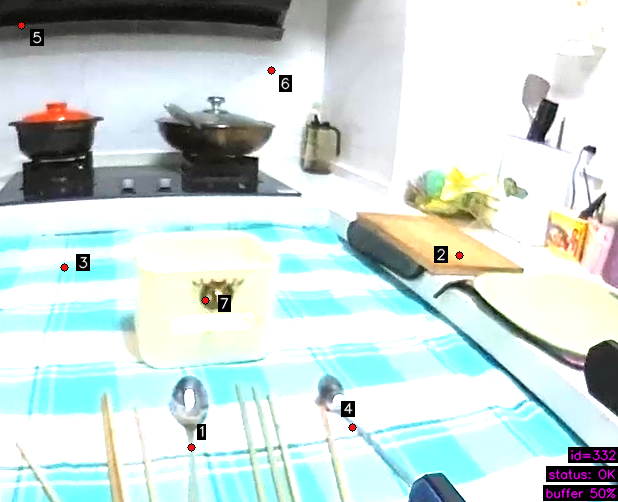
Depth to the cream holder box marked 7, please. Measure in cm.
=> about 52.9 cm
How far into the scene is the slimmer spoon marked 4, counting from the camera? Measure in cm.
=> about 48.9 cm
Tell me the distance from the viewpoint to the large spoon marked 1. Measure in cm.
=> about 41.7 cm
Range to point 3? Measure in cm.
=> about 78.2 cm
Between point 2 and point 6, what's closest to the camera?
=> point 2
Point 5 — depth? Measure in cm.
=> about 113.4 cm
